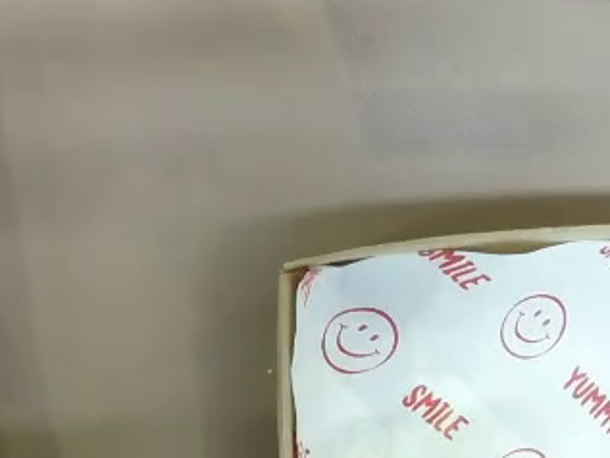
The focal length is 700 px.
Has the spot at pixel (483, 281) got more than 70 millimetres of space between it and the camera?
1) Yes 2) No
1
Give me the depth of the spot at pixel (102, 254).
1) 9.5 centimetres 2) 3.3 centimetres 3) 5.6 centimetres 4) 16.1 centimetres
4
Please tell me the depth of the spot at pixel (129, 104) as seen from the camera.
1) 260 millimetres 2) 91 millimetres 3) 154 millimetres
3
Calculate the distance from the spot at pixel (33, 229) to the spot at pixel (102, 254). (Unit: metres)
0.018 metres.
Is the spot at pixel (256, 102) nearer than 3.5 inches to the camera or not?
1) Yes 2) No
2
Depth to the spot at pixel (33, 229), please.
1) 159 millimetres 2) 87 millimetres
1
